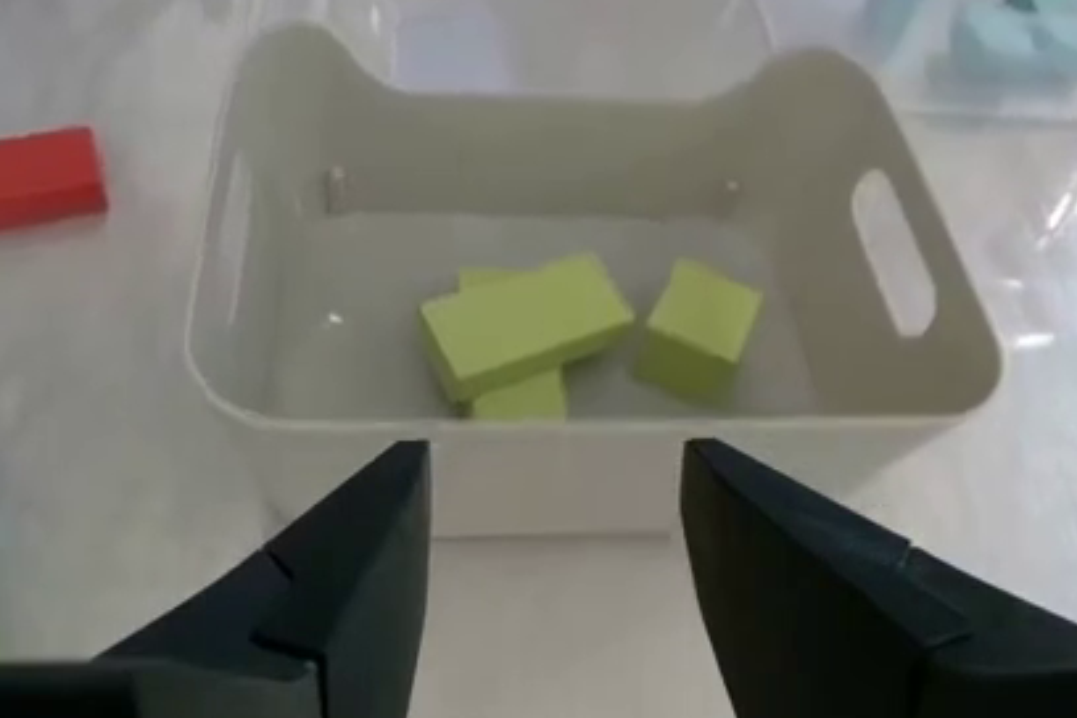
> Compared with the red block at column 17, row 183, which side edge of the frame is the long yellow-green block at column 534, row 320 farther from, left or right? Answer in JSON.
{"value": "left"}
> Once the picture is rotated 180 degrees, which would have the larger top-origin y pixel value, the long yellow-green block at column 534, row 320 or the red block at column 17, row 183? Answer in JSON.
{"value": "the red block"}
> In a top-to-bottom list of what's in the photo, would the red block at column 17, row 183 be placed ahead of the long yellow-green block at column 534, row 320? Answer in JSON.
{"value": "yes"}
> Could the gripper sweep through the whole right half of the photo and hit the red block at column 17, row 183? Answer in JSON.
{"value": "no"}
